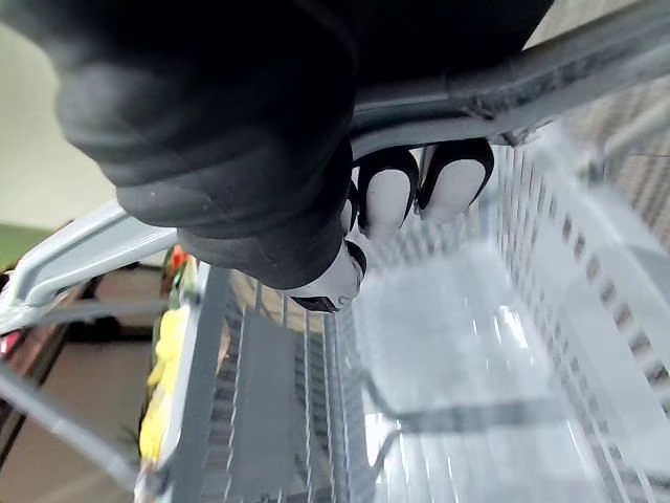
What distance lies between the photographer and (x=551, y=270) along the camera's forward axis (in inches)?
9.63

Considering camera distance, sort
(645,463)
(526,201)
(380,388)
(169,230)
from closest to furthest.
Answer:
(169,230) → (645,463) → (526,201) → (380,388)

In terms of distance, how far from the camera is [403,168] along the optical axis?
0.266 ft

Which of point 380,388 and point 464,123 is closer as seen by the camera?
point 464,123

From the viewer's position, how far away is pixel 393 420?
34.6 cm

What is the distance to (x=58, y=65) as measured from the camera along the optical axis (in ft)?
0.14

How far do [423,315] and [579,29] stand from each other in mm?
344

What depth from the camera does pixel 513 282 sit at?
338 mm

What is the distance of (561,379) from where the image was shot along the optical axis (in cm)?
28.4

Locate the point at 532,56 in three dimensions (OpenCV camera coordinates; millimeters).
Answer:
(42, -43, 65)

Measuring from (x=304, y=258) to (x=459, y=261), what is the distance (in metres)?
0.35

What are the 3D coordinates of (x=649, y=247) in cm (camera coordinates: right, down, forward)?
(14.7, -0.7, 14.2)

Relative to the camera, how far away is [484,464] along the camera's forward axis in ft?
0.94

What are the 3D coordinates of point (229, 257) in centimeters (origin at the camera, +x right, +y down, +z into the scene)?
(-2.3, -0.2, 7.5)

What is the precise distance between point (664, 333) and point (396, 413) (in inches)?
10.41

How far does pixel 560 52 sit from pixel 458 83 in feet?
0.06

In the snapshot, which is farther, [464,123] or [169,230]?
[169,230]

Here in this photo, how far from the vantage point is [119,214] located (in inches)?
4.31

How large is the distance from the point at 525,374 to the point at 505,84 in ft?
1.06

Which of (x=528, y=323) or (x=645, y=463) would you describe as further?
(x=528, y=323)

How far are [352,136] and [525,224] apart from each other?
0.849 feet

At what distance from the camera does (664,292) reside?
0.426 feet

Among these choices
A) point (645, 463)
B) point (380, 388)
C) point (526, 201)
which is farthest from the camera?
point (380, 388)
